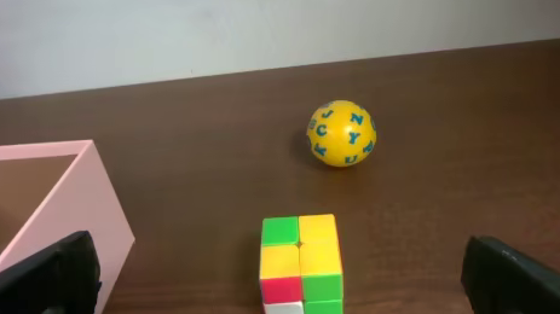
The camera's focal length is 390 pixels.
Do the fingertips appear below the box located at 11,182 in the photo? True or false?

True.

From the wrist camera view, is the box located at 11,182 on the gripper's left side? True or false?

True.

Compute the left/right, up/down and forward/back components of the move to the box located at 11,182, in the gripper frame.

Left: 8 inches, down: 4 inches, forward: 7 inches.

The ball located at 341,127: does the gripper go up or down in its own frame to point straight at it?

Down.

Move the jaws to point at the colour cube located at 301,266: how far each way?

Right: 0 inches, down: 4 inches.

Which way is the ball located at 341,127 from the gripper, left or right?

Right.

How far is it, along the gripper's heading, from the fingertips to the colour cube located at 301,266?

Approx. 4 inches.

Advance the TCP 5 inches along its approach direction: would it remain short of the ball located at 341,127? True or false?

True.

